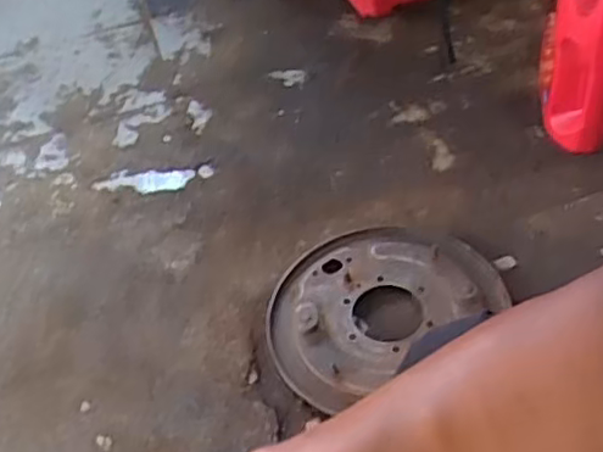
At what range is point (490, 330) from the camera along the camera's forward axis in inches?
14.20

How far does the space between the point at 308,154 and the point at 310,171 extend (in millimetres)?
29

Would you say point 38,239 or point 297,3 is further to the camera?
point 297,3

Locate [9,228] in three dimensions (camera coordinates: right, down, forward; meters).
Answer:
(-0.442, 0.004, 1.169)

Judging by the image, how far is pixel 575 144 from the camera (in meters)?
1.04

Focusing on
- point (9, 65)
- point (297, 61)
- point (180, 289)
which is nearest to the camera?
point (180, 289)

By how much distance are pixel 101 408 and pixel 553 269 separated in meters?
0.58

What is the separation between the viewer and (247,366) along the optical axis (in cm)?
95.0

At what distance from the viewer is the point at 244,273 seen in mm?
1040

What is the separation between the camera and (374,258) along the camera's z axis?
988 mm

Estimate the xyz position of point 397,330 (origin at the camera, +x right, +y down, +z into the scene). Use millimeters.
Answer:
(116, 126, 926)

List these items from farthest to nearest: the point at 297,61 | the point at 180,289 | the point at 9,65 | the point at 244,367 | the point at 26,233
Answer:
the point at 9,65 → the point at 297,61 → the point at 26,233 → the point at 180,289 → the point at 244,367

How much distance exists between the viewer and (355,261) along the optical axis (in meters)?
0.99

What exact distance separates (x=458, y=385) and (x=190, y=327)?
27.72 inches

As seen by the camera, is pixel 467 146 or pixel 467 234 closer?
pixel 467 234

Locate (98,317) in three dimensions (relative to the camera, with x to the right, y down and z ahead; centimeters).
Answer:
(-26.9, 12.1, 102.3)

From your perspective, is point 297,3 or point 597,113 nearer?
point 597,113

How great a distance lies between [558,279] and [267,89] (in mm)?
582

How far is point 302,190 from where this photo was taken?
1113 mm

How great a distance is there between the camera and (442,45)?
117.9 centimetres

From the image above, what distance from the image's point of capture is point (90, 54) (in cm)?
146.3

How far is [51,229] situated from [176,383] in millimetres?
363
